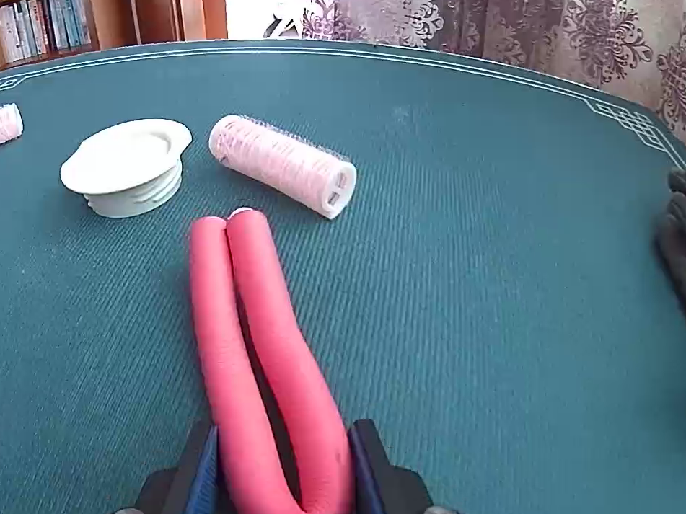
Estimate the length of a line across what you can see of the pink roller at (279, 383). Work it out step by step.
Real size ≈ 3.2 cm
Endpoints: (208, 398), (322, 375)
Apparent size = sqrt((322 - 208)^2 + (398 - 375)^2) = 116 px
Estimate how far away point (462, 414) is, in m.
0.130
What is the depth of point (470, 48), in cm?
38.4
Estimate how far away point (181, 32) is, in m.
1.164
